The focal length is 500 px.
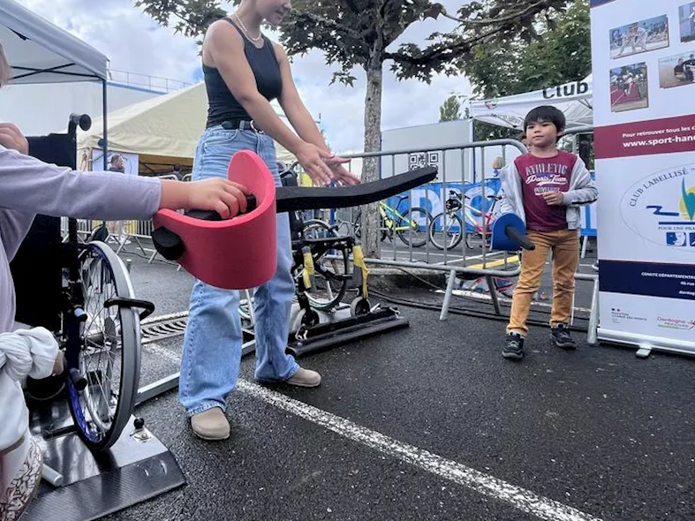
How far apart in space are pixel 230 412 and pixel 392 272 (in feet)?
12.0

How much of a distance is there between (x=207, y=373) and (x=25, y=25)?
2.86 meters

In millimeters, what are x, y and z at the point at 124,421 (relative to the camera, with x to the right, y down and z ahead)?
(-782, 553, 1720)

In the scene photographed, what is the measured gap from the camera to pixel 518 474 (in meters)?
1.94

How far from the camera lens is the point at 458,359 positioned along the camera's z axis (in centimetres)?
320

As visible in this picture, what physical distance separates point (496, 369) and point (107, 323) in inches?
83.5

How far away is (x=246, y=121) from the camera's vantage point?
6.60ft

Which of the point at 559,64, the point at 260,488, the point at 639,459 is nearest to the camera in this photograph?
the point at 260,488

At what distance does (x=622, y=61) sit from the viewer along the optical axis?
3437mm

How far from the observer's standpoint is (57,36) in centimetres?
339

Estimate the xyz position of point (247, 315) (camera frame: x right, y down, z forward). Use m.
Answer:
(-0.77, 0.40, 3.77)

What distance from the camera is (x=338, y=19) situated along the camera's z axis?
5914 millimetres

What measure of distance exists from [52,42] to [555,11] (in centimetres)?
582

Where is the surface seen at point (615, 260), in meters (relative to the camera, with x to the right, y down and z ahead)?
(1.74, -0.03, 3.61)

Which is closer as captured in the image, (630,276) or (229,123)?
(229,123)

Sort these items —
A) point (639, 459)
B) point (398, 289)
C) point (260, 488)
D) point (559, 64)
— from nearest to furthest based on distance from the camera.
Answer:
point (260, 488) → point (639, 459) → point (398, 289) → point (559, 64)

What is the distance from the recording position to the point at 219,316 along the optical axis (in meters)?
2.06

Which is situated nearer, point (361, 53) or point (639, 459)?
point (639, 459)

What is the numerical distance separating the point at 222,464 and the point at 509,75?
19.6m

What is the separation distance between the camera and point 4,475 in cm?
95

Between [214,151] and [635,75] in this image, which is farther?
[635,75]

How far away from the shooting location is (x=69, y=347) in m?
2.04

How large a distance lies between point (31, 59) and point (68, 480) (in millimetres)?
4648
